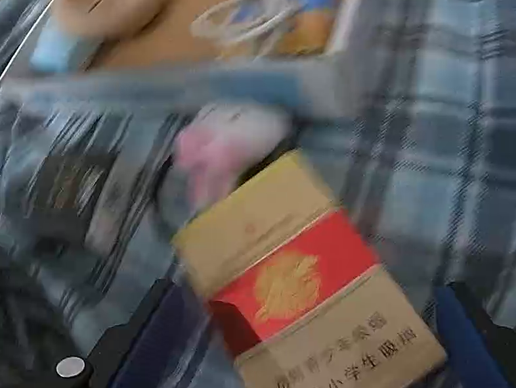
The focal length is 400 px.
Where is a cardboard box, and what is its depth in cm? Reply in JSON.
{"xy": [324, 337], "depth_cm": 10.6}
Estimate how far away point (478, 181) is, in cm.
14.2
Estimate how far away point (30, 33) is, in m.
0.231
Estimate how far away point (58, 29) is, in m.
0.229
